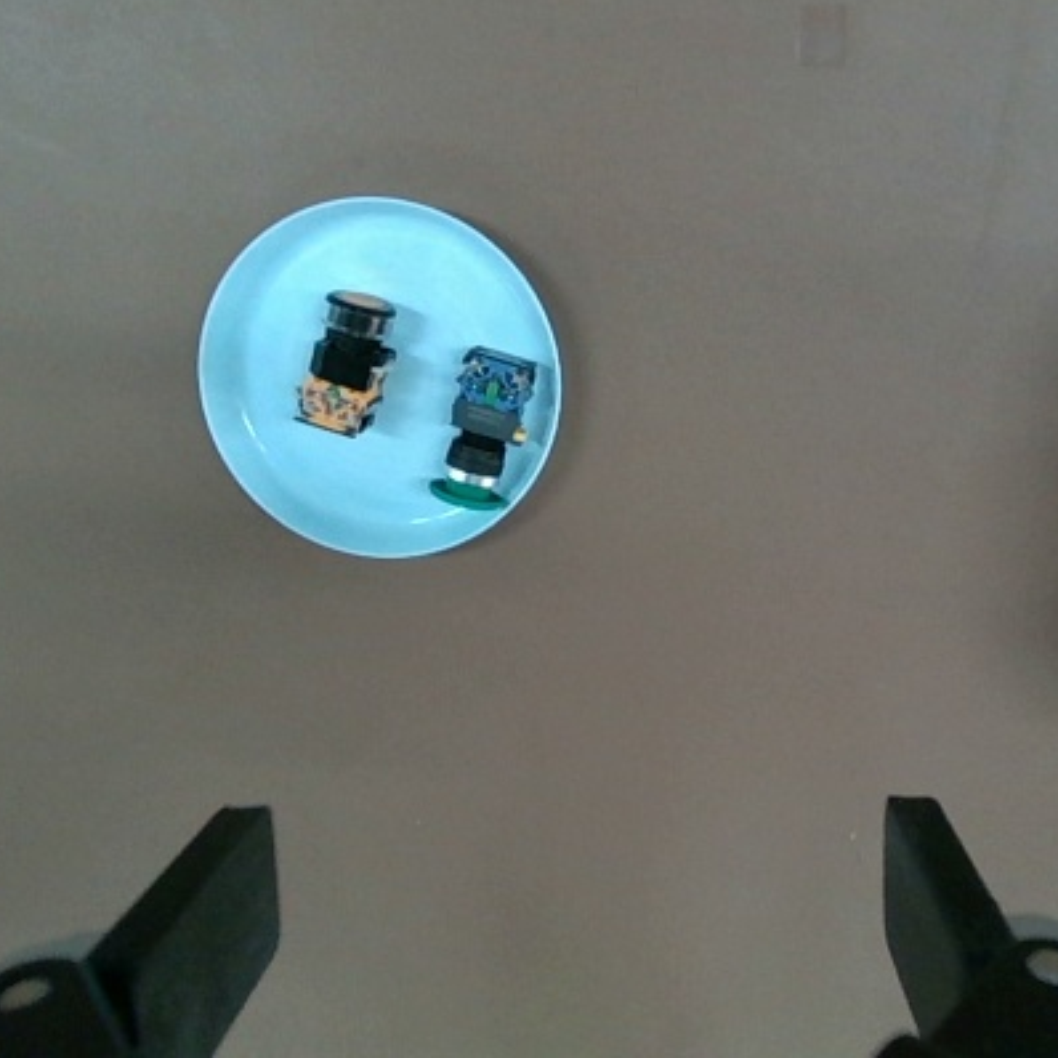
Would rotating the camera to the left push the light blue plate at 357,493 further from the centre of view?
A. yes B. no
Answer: B
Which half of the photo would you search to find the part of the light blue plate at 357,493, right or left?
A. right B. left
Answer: B
